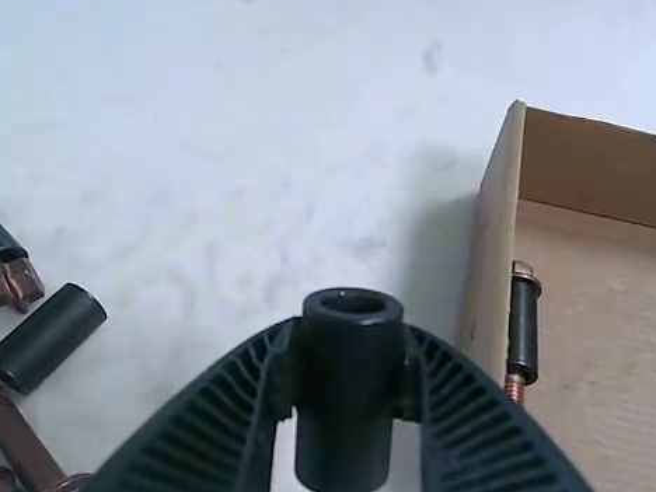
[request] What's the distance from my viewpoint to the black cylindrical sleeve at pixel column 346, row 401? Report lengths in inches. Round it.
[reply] Approximately 5 inches.
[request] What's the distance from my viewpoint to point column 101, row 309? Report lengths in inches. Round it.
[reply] Approximately 9 inches.
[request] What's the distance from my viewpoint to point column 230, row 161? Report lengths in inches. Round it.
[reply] Approximately 12 inches.
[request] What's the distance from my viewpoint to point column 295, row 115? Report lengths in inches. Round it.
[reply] Approximately 13 inches.
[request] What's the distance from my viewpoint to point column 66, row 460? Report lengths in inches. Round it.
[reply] Approximately 8 inches.
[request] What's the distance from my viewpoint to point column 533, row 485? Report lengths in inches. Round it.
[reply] Approximately 3 inches.
